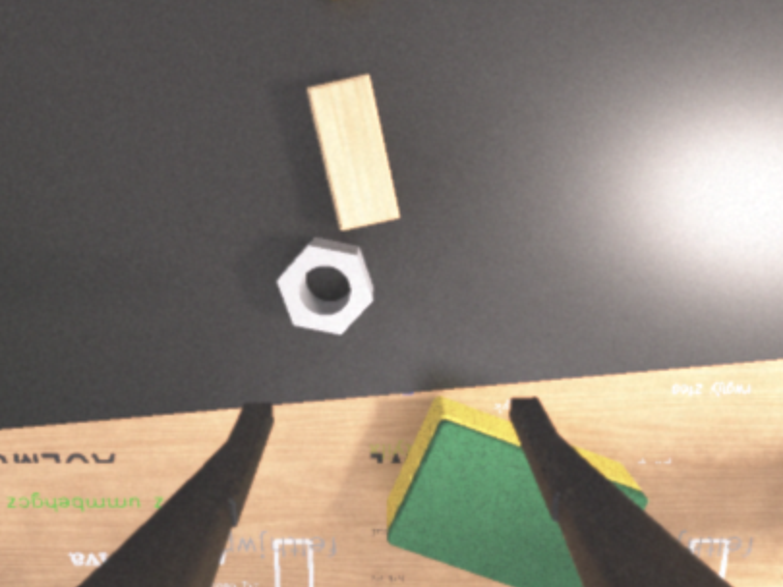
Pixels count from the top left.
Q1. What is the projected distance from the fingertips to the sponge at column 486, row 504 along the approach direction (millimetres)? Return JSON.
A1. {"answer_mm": 81}

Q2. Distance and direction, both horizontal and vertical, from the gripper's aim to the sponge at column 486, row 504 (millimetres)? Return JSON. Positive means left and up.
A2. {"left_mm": -49, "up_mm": -106}

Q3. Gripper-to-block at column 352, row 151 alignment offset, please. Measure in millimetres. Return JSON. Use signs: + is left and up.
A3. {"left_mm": 16, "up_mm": 65}

